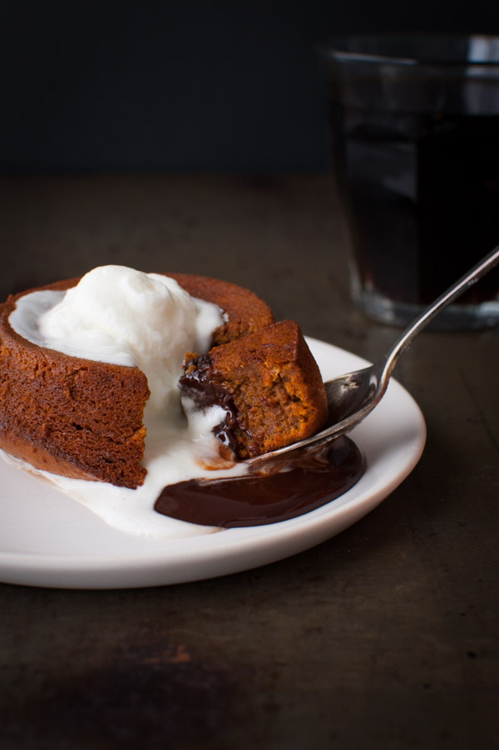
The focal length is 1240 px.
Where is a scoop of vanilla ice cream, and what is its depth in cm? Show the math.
Location: (131, 325)
Opposite edges: (50, 308), (209, 342)
Size in pixels = √((209 - 50)² + (342 - 308)²) = 163 px
Actual size ≈ 4.4 cm
Distance = focal length · actual size / size in pixels = 1240 · 4.4 / 163 = 33.5 cm
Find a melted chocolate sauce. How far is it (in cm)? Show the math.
Location: (266, 490)
Opposite edges: (160, 512), (364, 467)
Size in pixels = √((364 - 160)² + (512 - 467)²) = 209 px
Actual size ≈ 5.3 cm
Distance = focal length · actual size / size in pixels = 1240 · 5.3 / 209 = 31.4 cm
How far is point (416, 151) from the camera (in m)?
0.42
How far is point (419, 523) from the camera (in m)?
0.32
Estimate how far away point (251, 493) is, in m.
0.31
